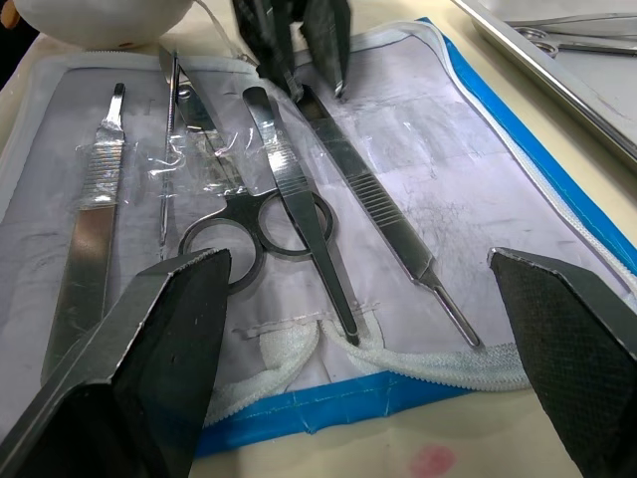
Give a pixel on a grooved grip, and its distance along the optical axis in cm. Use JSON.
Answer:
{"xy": [384, 217], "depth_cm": 12.6}

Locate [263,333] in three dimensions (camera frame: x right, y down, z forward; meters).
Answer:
(-0.014, 0.025, 0.100)

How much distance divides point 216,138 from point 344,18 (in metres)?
0.078

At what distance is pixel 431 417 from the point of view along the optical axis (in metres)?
0.090

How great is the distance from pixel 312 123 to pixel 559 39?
0.192 m

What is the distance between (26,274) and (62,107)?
79 mm

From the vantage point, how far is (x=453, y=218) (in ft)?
0.415

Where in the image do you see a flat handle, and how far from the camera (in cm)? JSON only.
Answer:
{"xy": [97, 205], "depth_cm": 12.3}

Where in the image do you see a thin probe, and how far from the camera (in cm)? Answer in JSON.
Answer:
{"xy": [168, 149], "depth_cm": 14.0}

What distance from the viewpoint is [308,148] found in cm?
14.9

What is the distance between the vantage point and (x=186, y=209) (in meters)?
0.123

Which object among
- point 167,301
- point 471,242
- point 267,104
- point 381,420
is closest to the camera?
point 167,301

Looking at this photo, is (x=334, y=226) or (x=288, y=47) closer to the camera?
(x=334, y=226)

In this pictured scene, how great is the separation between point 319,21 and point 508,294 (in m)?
0.140

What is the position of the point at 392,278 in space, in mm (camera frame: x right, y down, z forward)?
(21, 12, 111)

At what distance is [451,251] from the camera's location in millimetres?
118

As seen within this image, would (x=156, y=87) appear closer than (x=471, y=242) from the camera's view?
No

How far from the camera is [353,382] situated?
9.3 centimetres

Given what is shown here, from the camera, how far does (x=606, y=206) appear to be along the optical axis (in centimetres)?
13.1

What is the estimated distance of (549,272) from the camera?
0.075 metres
